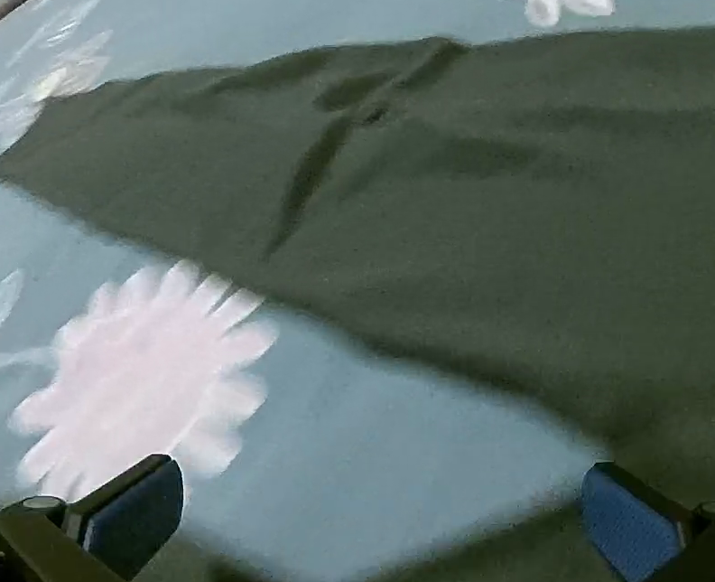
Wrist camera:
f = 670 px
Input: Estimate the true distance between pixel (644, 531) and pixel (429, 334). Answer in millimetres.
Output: roughly 125 mm
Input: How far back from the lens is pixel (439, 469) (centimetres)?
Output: roughly 19.3 cm
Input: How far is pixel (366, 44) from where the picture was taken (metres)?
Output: roughly 0.361 m
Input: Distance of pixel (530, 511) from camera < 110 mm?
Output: no
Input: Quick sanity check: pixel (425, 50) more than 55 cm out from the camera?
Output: no
